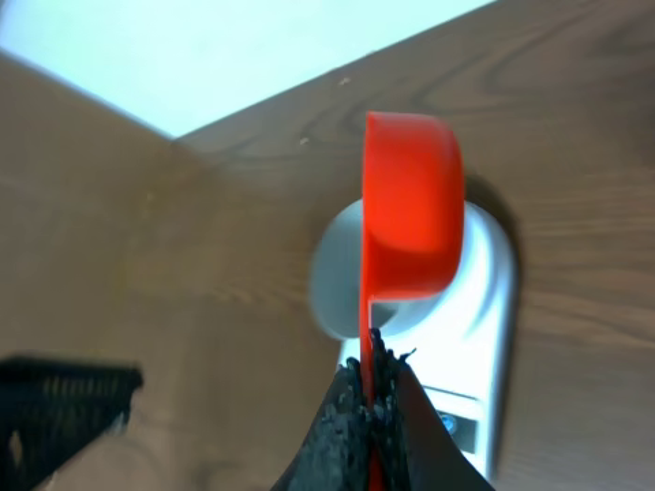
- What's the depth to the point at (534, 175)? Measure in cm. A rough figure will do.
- 36cm.
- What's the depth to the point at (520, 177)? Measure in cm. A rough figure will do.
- 36cm.
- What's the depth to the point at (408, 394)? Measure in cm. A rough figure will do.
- 7cm.
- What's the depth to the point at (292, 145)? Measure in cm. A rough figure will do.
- 65cm.
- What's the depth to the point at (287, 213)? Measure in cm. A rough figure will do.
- 60cm.
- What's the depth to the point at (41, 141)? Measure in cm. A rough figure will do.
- 88cm.
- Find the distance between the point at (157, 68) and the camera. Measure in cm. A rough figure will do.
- 77cm.
